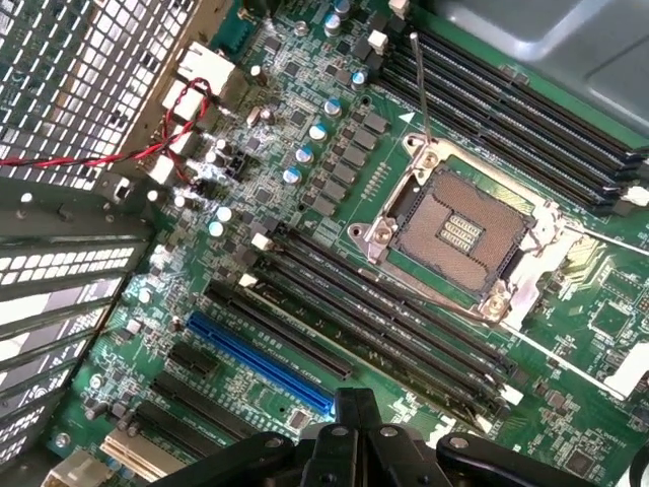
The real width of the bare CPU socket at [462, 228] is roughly 5.8 centimeters.
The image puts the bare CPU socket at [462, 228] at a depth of 21.3 centimeters.
